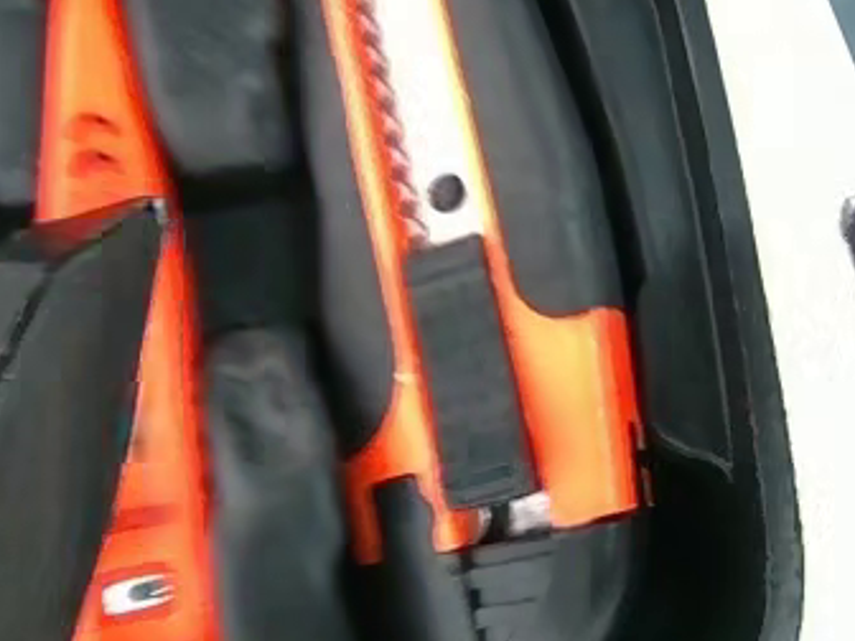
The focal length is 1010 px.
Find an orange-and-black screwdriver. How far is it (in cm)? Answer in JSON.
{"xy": [469, 281], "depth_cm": 11.9}
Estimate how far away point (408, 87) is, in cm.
13.0
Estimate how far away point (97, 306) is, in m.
0.085
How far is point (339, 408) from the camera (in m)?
0.124
